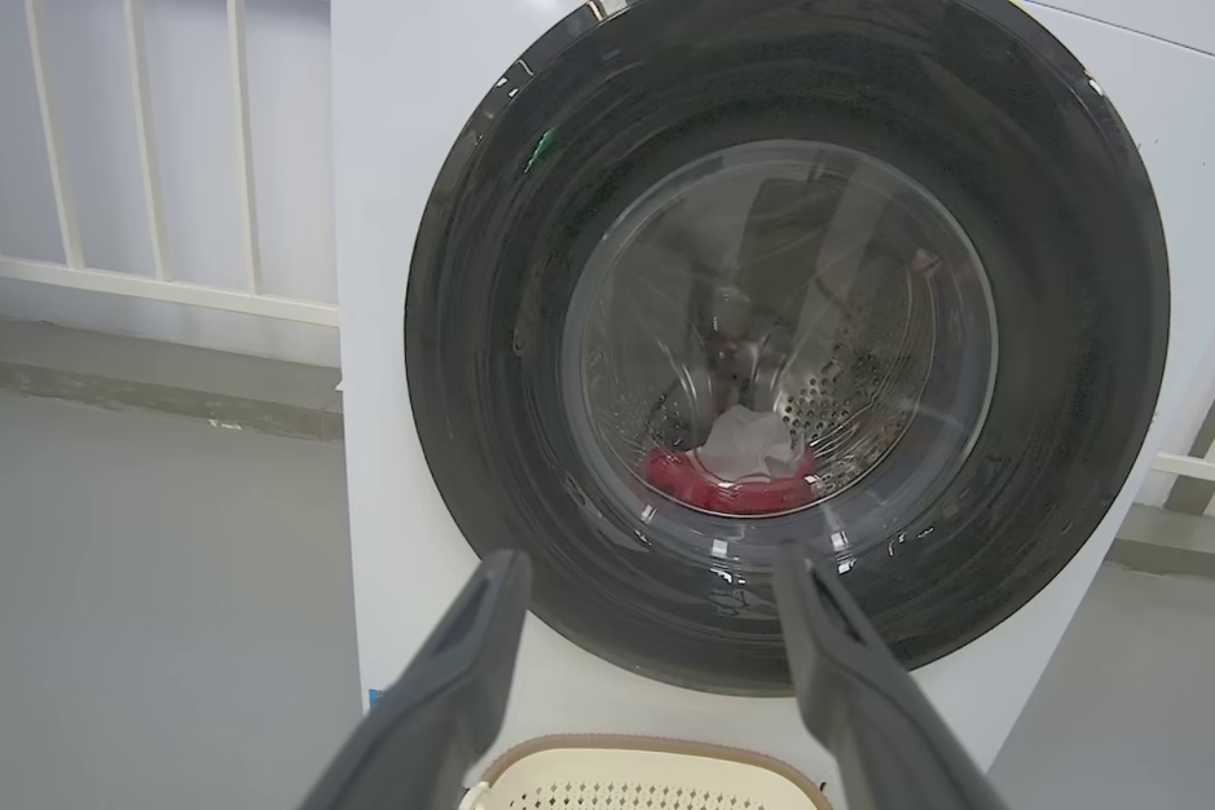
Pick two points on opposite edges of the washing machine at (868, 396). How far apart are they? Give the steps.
Real size ≈ 55.6 cm
Edges: (344, 396), (1182, 396)
Apparent size = 1182 - 344 = 838 px
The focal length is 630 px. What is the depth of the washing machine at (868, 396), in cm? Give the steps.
Distance from the camera = focal length * real size / apparent size = 630 * 55.6 / 838 = 41.8 cm
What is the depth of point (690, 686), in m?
0.463
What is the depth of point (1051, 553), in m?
0.418
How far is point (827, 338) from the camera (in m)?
0.438
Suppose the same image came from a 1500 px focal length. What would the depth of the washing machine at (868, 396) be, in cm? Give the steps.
Distance from the camera = focal length * real size / apparent size = 1500 * 55.6 / 838 = 99.5 cm
